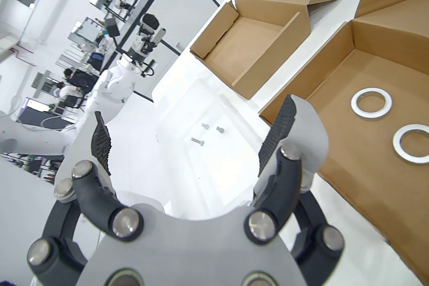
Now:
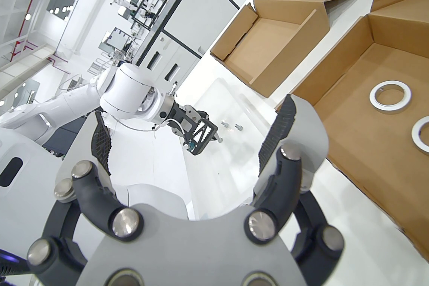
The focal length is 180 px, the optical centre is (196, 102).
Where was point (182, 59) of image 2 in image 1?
[160, 55]
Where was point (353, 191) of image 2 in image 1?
[335, 197]
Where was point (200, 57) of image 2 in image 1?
[178, 54]
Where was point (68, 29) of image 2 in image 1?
[34, 17]
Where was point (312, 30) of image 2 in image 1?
[295, 32]
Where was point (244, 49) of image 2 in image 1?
[225, 48]
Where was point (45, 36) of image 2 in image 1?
[8, 25]
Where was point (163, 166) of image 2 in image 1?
[139, 165]
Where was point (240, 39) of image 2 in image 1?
[221, 37]
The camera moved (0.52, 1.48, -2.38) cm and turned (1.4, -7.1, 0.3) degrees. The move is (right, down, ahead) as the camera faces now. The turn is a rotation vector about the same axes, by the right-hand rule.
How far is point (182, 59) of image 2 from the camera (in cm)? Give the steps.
Same point in image 1: (160, 55)
Lens distortion: small
With the camera's turn undone = (160, 55) rotated by (-1.4, 7.1, -0.3) degrees = (183, 61)
Shift in y = 61 − 59 = 2 px, too small to triangulate
Depth by eye ≈ 117.0 cm
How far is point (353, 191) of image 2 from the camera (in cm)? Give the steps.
Same point in image 1: (335, 197)
Lens distortion: too large to triangulate
Depth by eye ≈ 23.6 cm
